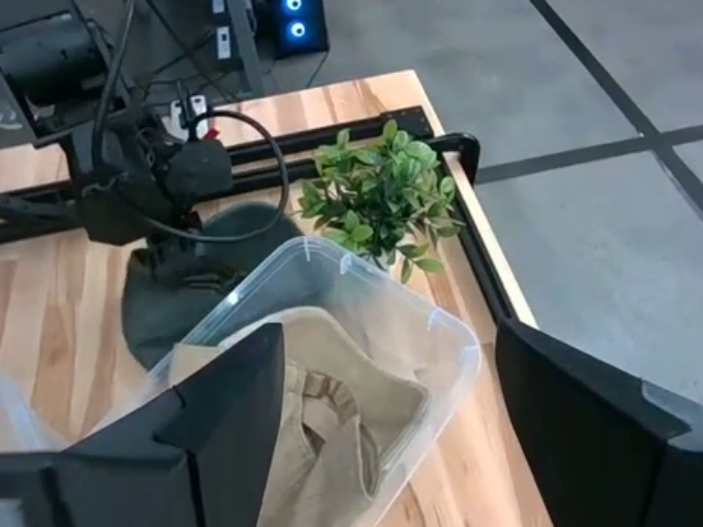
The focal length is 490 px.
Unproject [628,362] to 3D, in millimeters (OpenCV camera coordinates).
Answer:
(763, 273, 1347)

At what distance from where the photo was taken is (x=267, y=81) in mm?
2126

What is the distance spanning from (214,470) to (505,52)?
2425 millimetres

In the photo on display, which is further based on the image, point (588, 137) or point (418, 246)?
point (588, 137)

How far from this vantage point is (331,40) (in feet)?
7.46

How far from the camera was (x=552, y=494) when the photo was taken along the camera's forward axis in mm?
84

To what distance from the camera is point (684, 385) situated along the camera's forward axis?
1.30m

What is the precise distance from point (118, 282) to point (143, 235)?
235mm

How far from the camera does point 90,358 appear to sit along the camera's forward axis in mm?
530

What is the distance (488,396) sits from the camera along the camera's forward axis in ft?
1.58

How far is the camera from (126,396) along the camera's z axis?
1.654 ft

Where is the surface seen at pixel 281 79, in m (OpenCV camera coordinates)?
(-0.303, -0.796, 2.133)

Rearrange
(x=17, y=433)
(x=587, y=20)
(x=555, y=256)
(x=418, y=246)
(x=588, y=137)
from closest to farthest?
1. (x=17, y=433)
2. (x=418, y=246)
3. (x=555, y=256)
4. (x=588, y=137)
5. (x=587, y=20)

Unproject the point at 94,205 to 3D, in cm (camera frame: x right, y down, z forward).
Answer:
(-18.0, -4.1, 34.5)

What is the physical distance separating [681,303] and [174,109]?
1467 millimetres

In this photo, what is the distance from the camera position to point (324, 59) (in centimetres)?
220.0

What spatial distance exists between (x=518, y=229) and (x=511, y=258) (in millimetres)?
124

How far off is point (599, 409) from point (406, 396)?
389 mm

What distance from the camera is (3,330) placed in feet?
1.82

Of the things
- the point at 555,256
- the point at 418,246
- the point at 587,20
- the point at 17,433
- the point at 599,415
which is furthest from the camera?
the point at 587,20

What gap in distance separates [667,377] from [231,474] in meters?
1.54

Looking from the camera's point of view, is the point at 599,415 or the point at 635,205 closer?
the point at 599,415
